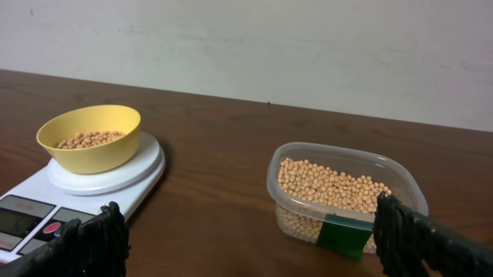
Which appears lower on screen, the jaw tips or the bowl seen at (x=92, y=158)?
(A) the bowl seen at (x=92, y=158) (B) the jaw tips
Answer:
B
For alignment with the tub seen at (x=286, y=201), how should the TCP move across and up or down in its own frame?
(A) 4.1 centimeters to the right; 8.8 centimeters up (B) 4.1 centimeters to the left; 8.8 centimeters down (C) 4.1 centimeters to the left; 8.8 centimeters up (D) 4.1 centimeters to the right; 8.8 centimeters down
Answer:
D
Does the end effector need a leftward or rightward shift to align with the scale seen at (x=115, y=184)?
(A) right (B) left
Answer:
B
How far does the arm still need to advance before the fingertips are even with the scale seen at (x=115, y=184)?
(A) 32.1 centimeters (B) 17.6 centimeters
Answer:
B
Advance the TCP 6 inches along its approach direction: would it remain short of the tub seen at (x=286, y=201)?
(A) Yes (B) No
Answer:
B
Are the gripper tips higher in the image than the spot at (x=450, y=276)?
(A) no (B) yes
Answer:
B
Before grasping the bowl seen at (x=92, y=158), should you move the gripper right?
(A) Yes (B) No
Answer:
B
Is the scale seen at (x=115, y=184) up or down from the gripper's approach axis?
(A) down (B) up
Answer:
A
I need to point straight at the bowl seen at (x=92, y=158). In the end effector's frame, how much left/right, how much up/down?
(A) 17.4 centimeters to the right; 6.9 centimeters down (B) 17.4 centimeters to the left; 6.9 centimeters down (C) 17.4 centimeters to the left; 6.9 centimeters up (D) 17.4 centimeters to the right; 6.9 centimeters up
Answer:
B
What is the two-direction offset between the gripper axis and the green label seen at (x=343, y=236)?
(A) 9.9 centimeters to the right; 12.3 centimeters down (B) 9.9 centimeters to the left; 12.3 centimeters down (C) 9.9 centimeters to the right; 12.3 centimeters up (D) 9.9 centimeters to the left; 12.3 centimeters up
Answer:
A
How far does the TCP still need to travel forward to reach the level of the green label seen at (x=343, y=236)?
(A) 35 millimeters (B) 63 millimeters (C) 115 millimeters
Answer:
C
